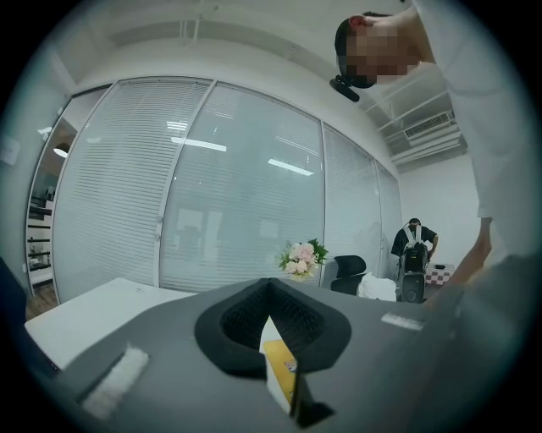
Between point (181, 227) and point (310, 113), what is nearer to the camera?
point (181, 227)

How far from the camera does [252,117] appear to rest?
0.806 metres

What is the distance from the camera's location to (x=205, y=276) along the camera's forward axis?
60.9cm

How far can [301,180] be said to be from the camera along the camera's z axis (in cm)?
90.3

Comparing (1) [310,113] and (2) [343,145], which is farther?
(2) [343,145]

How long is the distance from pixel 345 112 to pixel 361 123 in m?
0.406

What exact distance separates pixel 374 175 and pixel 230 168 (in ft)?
5.878

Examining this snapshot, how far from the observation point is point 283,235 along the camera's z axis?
803 mm

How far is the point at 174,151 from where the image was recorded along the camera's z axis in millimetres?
593

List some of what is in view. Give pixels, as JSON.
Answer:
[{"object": "person", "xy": [427, 234]}]

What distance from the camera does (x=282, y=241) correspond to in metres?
0.796

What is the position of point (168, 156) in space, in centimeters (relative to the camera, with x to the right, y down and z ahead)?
(-58.8, -34.0, 58.0)

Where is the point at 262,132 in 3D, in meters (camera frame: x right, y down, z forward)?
(-0.066, -0.602, 0.821)

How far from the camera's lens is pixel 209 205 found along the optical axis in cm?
65.5

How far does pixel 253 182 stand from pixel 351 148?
1.277 meters

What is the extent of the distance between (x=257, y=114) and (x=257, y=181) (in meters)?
0.563

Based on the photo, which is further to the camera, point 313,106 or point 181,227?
point 313,106

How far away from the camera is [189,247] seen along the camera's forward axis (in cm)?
59.5
